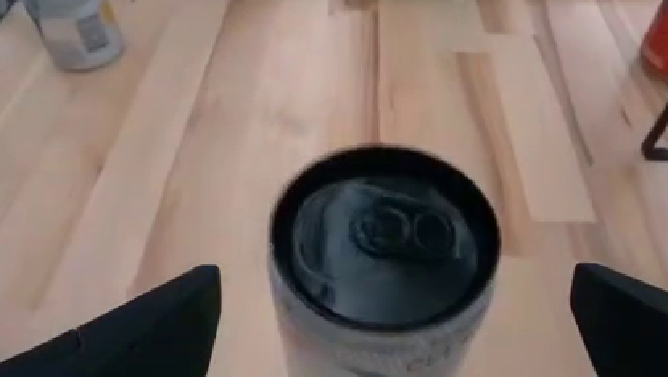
In three-dimensional space, how far apart are pixel (107, 161) and pixel (651, 166)? Answer: It comes to 37.1 cm.
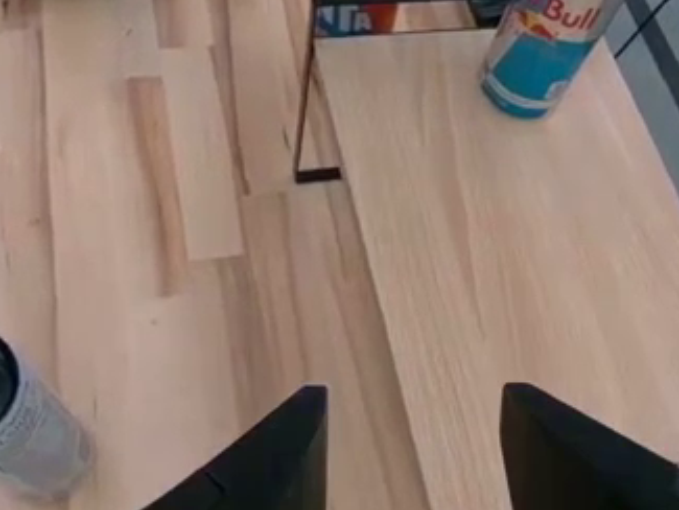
In three-dimensional space, how far apart are pixel (502, 494) and pixel (569, 235)? Answer: It comes to 15.1 cm.
